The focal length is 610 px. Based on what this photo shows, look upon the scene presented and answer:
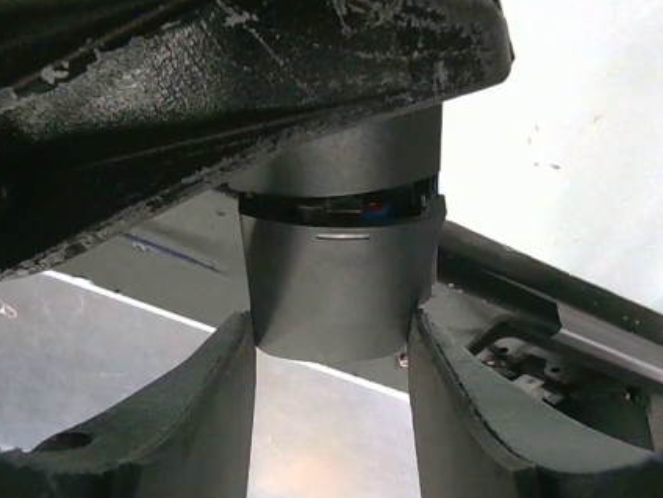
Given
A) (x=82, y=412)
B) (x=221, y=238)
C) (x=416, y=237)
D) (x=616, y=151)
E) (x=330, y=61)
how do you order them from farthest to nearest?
(x=82, y=412)
(x=221, y=238)
(x=616, y=151)
(x=416, y=237)
(x=330, y=61)

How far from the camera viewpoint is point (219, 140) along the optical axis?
8.2 cm

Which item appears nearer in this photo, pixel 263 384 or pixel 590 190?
pixel 590 190

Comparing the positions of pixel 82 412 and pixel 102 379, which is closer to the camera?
pixel 102 379

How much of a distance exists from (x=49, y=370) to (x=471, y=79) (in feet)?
1.625

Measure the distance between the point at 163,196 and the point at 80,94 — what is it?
0.017 m

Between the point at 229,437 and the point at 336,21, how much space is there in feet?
0.207

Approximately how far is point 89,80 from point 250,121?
0.020 m

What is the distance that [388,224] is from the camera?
0.401ft

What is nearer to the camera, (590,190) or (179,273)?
(590,190)

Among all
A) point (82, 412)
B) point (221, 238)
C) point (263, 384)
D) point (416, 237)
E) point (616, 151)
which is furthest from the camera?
point (82, 412)

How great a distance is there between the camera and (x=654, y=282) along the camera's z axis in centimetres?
33.4

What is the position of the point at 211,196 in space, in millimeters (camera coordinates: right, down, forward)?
(-63, -27, 322)

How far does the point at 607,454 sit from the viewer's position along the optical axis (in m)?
0.039

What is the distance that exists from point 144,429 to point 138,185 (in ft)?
0.106

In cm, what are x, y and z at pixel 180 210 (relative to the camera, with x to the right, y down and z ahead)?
(-8.2, -2.1, 33.3)

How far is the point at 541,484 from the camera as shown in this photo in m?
0.045

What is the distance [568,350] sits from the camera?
386 mm

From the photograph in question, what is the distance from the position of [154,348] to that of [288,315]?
1.103 ft

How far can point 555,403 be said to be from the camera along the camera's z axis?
39.9cm

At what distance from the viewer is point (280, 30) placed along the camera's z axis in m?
0.071

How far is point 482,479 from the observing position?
0.064 m

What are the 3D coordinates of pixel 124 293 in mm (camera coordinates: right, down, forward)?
(-134, 29, 396)
